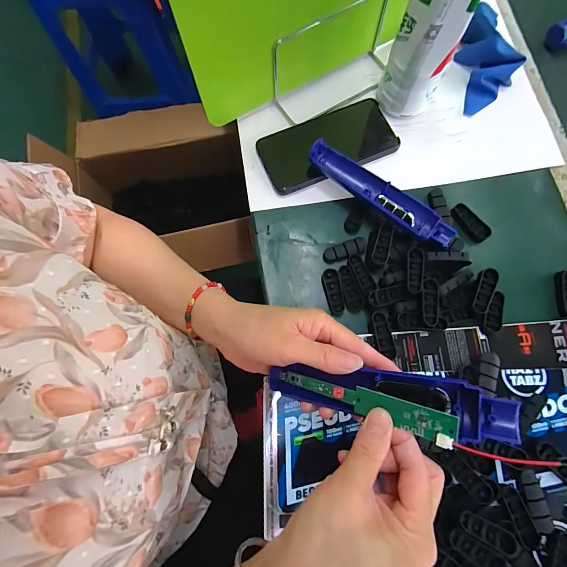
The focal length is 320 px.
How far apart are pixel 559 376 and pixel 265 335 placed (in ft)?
0.962

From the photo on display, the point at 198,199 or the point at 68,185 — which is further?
the point at 198,199

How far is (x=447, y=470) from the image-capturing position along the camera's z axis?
287mm

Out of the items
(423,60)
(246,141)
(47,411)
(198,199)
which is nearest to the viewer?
(47,411)

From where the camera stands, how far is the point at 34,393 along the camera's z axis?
0.176 meters

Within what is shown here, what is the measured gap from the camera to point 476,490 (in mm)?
278

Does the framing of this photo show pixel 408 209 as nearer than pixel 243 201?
Yes

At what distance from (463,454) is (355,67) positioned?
17.99 inches

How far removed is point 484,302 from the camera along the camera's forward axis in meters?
0.320

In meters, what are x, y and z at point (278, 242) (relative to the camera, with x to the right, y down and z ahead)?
(-0.006, -0.046, 0.361)

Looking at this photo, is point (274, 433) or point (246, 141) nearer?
point (274, 433)

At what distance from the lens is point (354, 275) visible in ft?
1.117

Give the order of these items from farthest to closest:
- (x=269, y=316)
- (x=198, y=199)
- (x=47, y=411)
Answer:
(x=198, y=199), (x=269, y=316), (x=47, y=411)

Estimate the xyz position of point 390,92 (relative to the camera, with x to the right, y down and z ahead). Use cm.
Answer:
(12.4, -22.0, 36.9)

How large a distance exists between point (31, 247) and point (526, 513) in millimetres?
437

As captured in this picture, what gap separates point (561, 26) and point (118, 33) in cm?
143.4

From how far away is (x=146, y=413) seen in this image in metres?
0.220

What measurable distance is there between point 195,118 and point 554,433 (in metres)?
1.063

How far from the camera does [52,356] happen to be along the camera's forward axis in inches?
7.40

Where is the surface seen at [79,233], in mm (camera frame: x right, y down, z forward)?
(-183, -45, 286)

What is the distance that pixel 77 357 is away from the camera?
198 mm

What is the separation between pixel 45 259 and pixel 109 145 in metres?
0.918

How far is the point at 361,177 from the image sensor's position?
35.8cm
